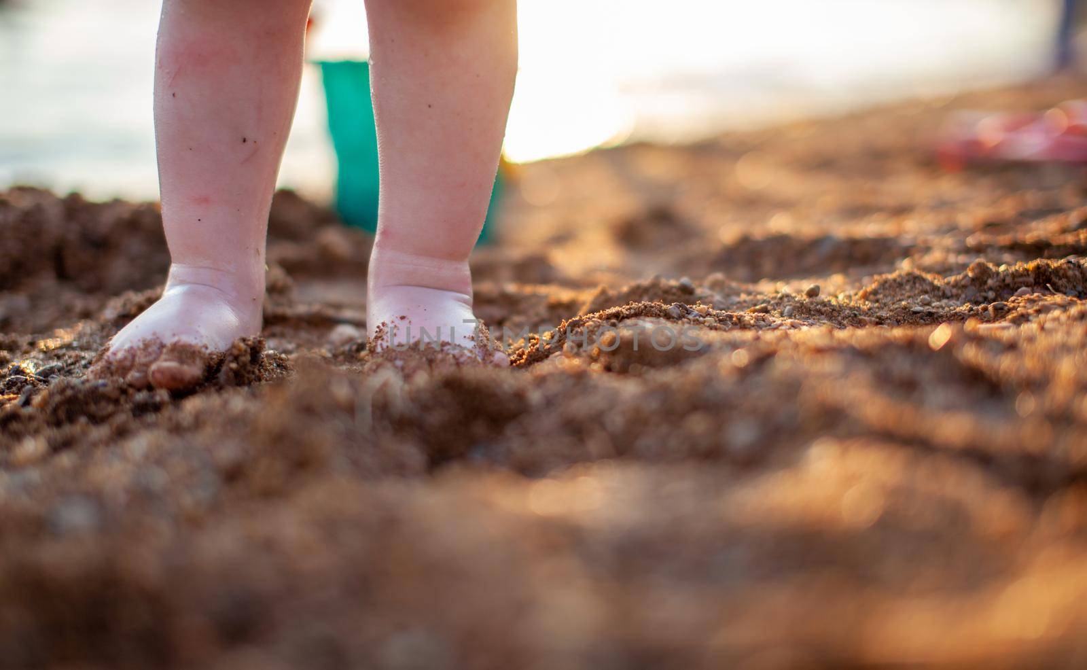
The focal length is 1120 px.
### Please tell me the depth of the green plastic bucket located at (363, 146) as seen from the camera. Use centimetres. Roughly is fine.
88 centimetres

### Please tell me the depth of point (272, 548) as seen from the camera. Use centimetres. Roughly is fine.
28 centimetres

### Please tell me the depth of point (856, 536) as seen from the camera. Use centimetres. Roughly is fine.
28 centimetres

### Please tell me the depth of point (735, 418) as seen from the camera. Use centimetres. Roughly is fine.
32 centimetres

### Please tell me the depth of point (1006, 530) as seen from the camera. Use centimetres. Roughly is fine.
28 centimetres

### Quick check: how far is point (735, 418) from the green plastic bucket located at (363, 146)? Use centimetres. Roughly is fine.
62 centimetres

